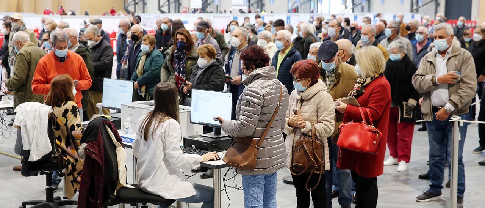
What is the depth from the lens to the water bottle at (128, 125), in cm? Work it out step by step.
Edges: (126, 116), (127, 134)
True size parallel to the image plane ≈ 16.0 cm
Size in pixels = √((127 - 126)² + (134 - 116)²) = 18 px
Focal length ≈ 540 px
Depth = focal length × true size / size in pixels = 540 × 16.0 / 18 = 480.0 cm
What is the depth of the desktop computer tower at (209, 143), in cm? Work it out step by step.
Edges: (182, 142), (230, 144)
True size parallel to the image plane ≈ 38.1 cm
Size in pixels = √((230 - 182)² + (144 - 142)²) = 48 px
Depth = focal length × true size / size in pixels = 540 × 38.1 / 48 = 428.6 cm
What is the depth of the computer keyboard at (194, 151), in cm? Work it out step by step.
Edges: (180, 148), (208, 152)
True size parallel to the image plane ≈ 22.1 cm
Size in pixels = √((208 - 180)² + (152 - 148)²) = 28 px
Depth = focal length × true size / size in pixels = 540 × 22.1 / 28 = 426.2 cm
